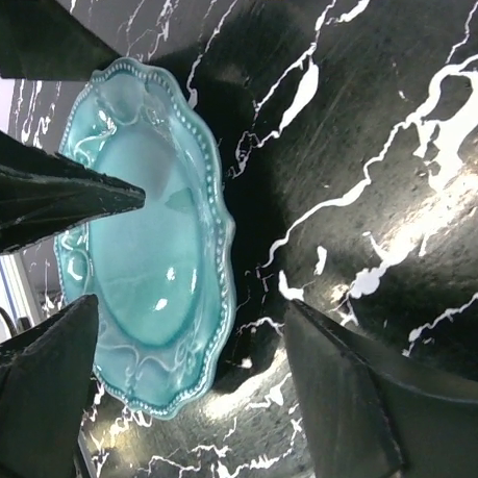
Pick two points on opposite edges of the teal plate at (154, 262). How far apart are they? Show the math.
Actual size ≈ 18.6 cm
Opposite edges: (142, 64), (147, 411)
Size in pixels = √((147 - 142)² + (411 - 64)²) = 347 px
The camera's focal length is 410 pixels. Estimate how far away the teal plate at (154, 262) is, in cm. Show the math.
Depth = focal length × actual size / size in pixels = 410 × 18.6 / 347 = 22.0 cm
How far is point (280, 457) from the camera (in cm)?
18.6
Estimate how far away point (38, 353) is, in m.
0.092
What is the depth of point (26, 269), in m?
0.494
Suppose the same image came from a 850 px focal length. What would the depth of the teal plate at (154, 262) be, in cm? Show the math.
Depth = focal length × actual size / size in pixels = 850 × 18.6 / 347 = 45.6 cm
